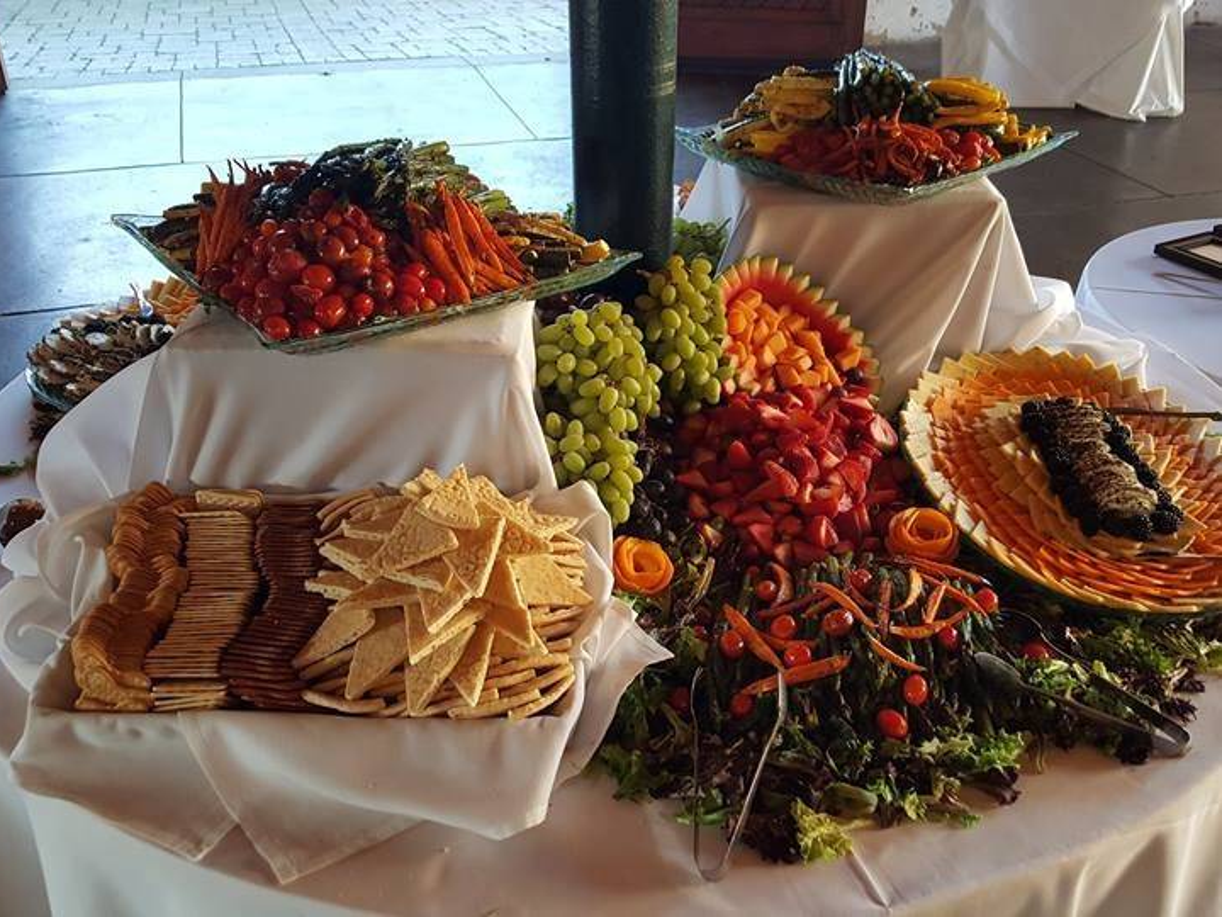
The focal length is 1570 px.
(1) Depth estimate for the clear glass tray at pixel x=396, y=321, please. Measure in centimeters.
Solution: 127.6
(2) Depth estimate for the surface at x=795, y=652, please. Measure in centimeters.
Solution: 125.8
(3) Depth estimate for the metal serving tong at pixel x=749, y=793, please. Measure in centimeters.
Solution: 114.5
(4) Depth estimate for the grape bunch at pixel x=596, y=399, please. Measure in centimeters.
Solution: 142.4
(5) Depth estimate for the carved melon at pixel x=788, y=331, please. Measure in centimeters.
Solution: 161.0
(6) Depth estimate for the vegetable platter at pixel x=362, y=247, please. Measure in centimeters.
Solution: 129.9
